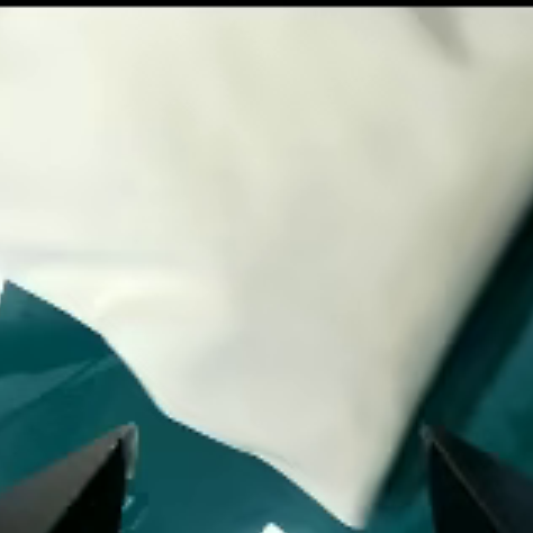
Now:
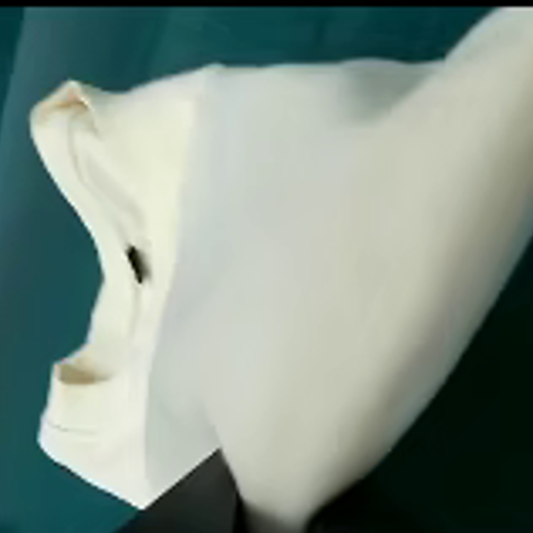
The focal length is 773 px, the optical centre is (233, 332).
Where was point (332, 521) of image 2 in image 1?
on the gripper
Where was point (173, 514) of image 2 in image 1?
on the gripper
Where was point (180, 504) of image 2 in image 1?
on the gripper
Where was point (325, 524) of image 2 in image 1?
on the gripper
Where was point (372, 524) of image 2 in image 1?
on the gripper
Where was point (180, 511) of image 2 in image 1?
on the gripper
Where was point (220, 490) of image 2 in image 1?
on the gripper
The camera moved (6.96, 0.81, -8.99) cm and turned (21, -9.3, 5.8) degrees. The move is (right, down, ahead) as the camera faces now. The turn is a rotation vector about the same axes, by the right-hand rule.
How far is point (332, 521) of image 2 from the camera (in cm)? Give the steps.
Same point in image 1: it moves with the camera, so can't triangulate
Estimated depth ≈ 12.3 cm
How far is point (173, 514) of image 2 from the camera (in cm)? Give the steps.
Same point in image 1: it moves with the camera, so can't triangulate
Estimated depth ≈ 12.1 cm
